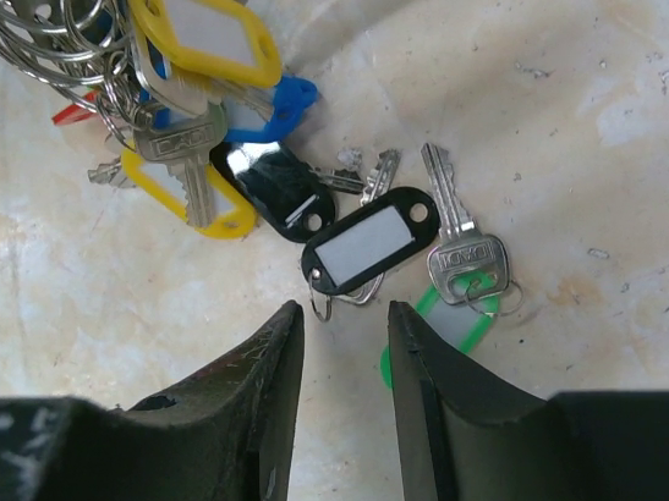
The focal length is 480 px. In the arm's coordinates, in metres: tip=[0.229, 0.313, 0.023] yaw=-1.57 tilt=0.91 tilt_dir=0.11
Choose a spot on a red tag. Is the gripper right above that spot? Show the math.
Red tag: at (71, 119)
Going straight down, the gripper lands at: (354, 307)
Offset right in the image ≈ -0.105 m
Offset up in the image ≈ 0.067 m
Image right, in the arm's axes = (cos(yaw), sin(yaw)) = (cos(-1.57), sin(-1.57)) = (0.001, -1.000)
Image up, in the arm's axes = (-sin(yaw), cos(yaw)) = (1.000, 0.001)
Move = offset right · image right + offset up · image up = -0.105 · (0.001, -1.000) + 0.067 · (1.000, 0.001) = (0.067, 0.105) m
New position = tip + move = (0.229, 0.313) + (0.067, 0.105) = (0.296, 0.418) m
Distance to move = √(0.067² + 0.105²) = 0.125 m
Lined up (within 0.02 m)? 0.125 ≥ 0.02, so no
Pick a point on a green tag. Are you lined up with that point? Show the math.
Green tag: at (460, 324)
Going straight down, the gripper lands at: (354, 307)
Offset right in the image ≈ 0.035 m
Offset up in the image ≈ -0.005 m
Image right, in the arm's axes = (cos(yaw), sin(yaw)) = (cos(-1.57), sin(-1.57)) = (0.001, -1.000)
Image up, in the arm's axes = (-sin(yaw), cos(yaw)) = (1.000, 0.001)
Move = offset right · image right + offset up · image up = 0.035 · (0.001, -1.000) + (-0.005) · (1.000, 0.001) = (-0.005, -0.035) m
New position = tip + move = (0.229, 0.313) + (-0.005, -0.035) = (0.224, 0.278) m
Distance to move = √((-0.005)² + (-0.035)²) = 0.035 m
Lined up (within 0.02 m)? 0.035 ≥ 0.02, so no
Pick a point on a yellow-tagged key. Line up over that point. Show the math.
Yellow-tagged key: at (209, 34)
Going straight down, the gripper lands at: (354, 307)
Offset right in the image ≈ -0.030 m
Offset up in the image ≈ 0.072 m
Image right, in the arm's axes = (cos(yaw), sin(yaw)) = (cos(-1.57), sin(-1.57)) = (0.001, -1.000)
Image up, in the arm's axes = (-sin(yaw), cos(yaw)) = (1.000, 0.001)
Move = offset right · image right + offset up · image up = -0.030 · (0.001, -1.000) + 0.072 · (1.000, 0.001) = (0.072, 0.030) m
New position = tip + move = (0.229, 0.313) + (0.072, 0.030) = (0.301, 0.343) m
Distance to move = √(0.072² + 0.030²) = 0.078 m
Lined up to begin with (within 0.02 m)? 0.078 ≥ 0.02, so no
